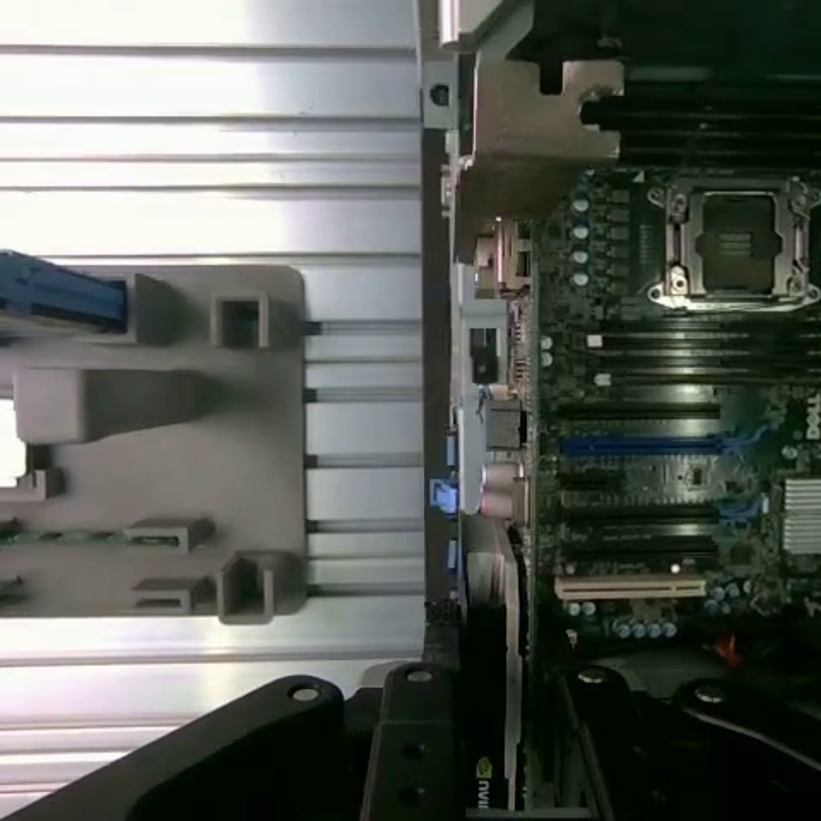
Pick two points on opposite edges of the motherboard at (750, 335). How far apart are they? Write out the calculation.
Actual span ≈ 26.3 cm
Edges: (737, 167), (773, 616)
Span in the image = sqrt((773 - 737)^2 + (616 - 167)^2) = 450 px
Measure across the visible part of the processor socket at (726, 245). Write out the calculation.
Actual span ≈ 8.4 cm
Edges: (666, 245), (809, 245)
Span in the image = 809 - 666 = 143 px
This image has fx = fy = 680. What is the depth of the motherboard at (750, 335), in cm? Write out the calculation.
Depth = focal length * actual span / span in the image = 680 * 26.3 / 450 = 39.7 cm
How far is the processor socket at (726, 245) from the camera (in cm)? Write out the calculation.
Depth = focal length * actual span / span in the image = 680 * 8.4 / 143 = 39.9 cm
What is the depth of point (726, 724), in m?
0.093
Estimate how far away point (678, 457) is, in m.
0.393
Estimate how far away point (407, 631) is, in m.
0.412
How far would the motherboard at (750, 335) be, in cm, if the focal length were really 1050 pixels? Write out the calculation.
Depth = focal length * actual span / span in the image = 1050 * 26.3 / 450 = 61.4 cm
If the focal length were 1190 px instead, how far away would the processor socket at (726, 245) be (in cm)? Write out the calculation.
Depth = focal length * actual span / span in the image = 1190 * 8.4 / 143 = 69.9 cm
